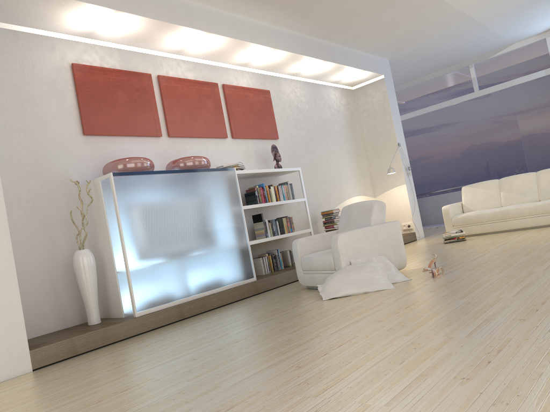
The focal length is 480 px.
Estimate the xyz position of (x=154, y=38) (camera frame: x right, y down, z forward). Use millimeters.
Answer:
(-1443, -2002, 5700)

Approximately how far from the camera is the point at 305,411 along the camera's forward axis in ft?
6.36

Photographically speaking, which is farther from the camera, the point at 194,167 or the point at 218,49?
the point at 218,49

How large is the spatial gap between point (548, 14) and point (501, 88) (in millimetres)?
1885

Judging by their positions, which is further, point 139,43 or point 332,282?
point 139,43

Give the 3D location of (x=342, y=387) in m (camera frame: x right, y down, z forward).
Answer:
(0.30, 0.81, 2.13)

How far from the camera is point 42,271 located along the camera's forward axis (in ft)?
15.0

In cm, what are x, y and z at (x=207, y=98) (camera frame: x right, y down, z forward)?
(-93, -147, 652)

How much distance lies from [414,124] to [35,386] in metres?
14.2

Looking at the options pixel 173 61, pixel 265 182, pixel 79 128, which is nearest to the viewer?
pixel 79 128

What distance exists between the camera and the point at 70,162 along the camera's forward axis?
4973mm

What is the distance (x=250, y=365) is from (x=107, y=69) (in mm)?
4071

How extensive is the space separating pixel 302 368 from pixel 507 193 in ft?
21.8

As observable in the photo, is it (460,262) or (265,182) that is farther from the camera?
(265,182)

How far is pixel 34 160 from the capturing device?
4.70 metres

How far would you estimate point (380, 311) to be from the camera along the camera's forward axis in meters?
3.52

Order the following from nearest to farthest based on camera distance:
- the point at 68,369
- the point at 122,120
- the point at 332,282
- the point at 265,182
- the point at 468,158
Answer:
the point at 68,369 < the point at 332,282 < the point at 122,120 < the point at 265,182 < the point at 468,158

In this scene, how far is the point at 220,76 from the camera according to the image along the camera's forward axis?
6.84 metres

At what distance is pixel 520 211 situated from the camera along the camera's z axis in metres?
7.27

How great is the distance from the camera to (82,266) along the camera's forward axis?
14.7ft

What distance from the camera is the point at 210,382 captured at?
8.44 feet

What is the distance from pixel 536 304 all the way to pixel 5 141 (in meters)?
4.62

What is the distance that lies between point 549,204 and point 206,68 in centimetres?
536
